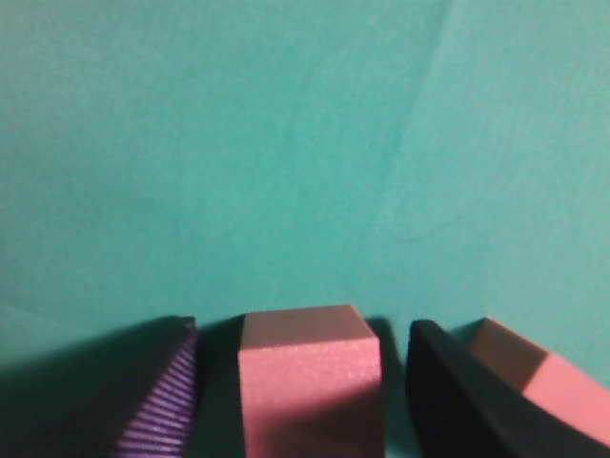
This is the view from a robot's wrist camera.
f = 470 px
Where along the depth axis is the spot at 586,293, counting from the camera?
14.0 cm
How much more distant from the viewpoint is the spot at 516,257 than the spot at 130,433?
6.1 cm
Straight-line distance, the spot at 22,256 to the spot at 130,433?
7.2 cm
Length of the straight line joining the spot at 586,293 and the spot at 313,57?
10.6 cm
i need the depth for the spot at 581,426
10.8 cm
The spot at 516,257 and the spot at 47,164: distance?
13.2 cm
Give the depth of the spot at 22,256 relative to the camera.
12.5 cm
